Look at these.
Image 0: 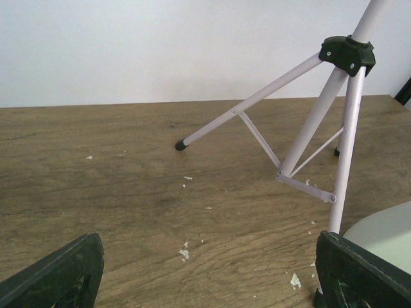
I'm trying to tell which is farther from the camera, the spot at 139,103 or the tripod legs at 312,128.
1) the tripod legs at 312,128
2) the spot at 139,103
2) the spot at 139,103
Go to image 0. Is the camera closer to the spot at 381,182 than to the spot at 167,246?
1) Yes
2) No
2) No
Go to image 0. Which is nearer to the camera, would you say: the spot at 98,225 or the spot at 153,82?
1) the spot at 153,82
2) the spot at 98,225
2) the spot at 98,225
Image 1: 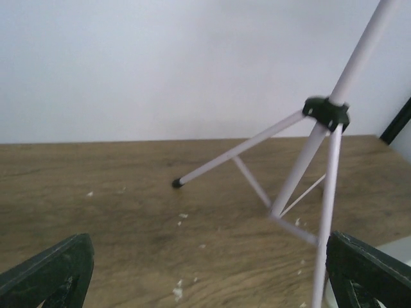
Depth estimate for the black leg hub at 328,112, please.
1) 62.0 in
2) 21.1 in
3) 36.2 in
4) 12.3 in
4) 12.3 in
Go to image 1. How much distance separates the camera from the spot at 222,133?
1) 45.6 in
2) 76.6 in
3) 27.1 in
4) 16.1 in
3) 27.1 in
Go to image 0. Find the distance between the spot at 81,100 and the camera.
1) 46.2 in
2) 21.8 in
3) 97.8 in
2) 21.8 in
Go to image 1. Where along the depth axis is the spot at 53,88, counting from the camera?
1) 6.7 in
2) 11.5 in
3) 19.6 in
3) 19.6 in
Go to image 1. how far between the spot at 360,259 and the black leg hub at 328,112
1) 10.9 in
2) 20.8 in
1) 10.9 in
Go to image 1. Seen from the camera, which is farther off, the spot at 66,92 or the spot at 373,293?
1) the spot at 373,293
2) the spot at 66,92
2) the spot at 66,92
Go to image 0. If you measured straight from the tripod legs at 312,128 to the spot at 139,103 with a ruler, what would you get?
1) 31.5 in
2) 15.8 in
2) 15.8 in
